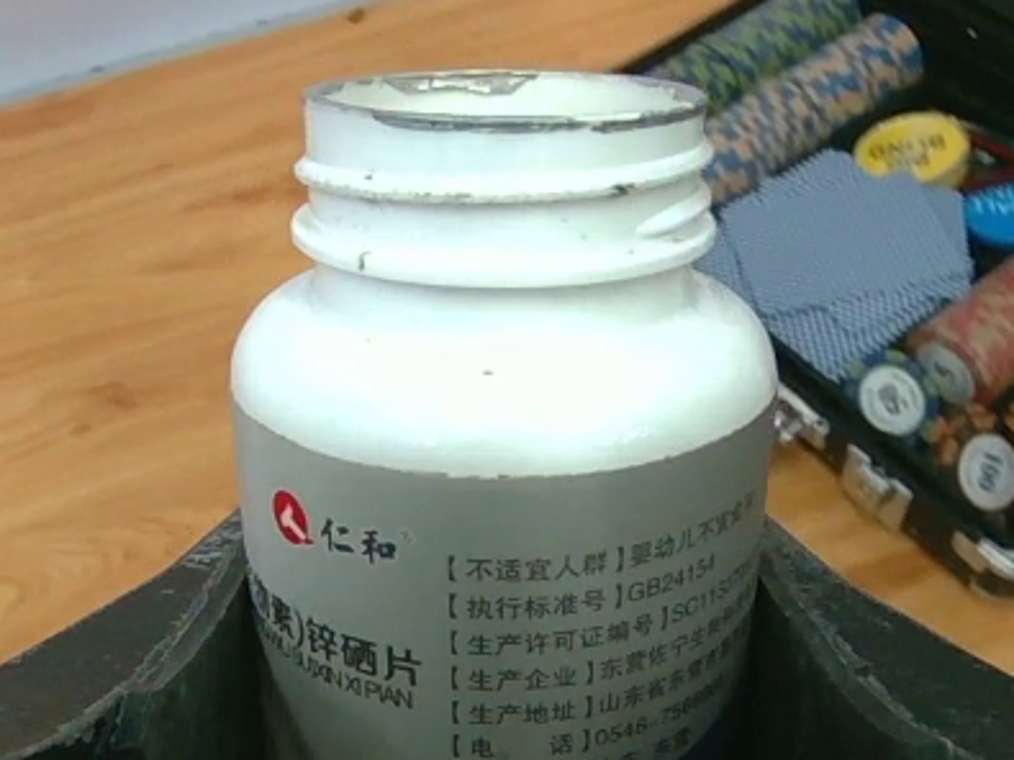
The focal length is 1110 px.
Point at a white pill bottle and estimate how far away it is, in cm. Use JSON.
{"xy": [504, 381], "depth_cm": 8.2}
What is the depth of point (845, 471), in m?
0.41
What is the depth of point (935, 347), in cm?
42.4
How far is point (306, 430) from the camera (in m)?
0.09
